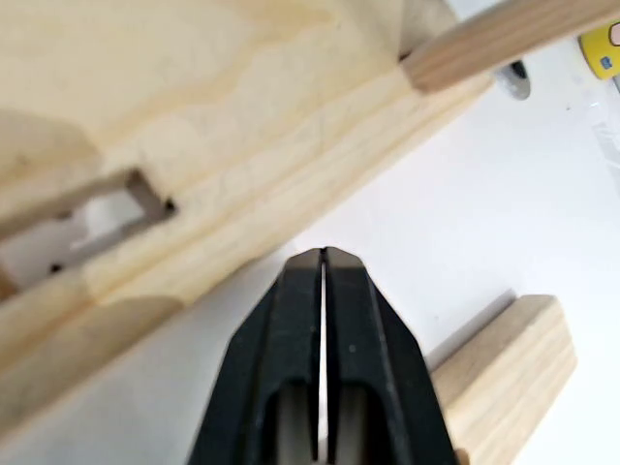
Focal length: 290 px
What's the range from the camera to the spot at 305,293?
7.1 centimetres.

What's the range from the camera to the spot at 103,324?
7.8 centimetres.

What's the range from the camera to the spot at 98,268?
8.1 centimetres.

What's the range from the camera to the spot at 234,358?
6.2 centimetres.

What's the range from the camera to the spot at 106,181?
8.7 centimetres.

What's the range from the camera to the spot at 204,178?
9.3 centimetres.

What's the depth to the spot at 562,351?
15.6 centimetres.

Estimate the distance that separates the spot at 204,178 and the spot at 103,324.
5.0 centimetres.

